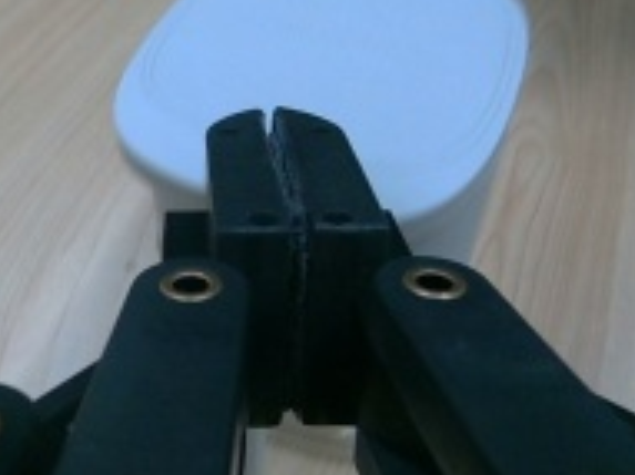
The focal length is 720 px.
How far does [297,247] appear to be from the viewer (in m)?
0.09

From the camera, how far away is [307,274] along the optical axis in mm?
86

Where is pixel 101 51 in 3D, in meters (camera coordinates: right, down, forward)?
(-0.105, -0.090, 0.335)

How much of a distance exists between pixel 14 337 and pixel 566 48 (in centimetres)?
27.0

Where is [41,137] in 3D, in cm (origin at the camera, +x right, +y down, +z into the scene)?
(-11.8, -4.2, 29.4)

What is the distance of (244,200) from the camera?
9.1 centimetres

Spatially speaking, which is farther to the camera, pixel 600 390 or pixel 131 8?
pixel 131 8

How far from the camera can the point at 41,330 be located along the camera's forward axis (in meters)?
0.23

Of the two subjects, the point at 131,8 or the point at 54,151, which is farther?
the point at 131,8

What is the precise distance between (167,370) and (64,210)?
0.722ft

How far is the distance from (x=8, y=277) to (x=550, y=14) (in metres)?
0.28

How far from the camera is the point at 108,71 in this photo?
32.4cm

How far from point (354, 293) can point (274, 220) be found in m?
0.01

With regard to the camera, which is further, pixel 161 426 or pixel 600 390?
pixel 600 390

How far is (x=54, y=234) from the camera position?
0.26 metres

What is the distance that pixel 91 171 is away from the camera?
281 mm

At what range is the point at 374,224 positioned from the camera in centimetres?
8.6

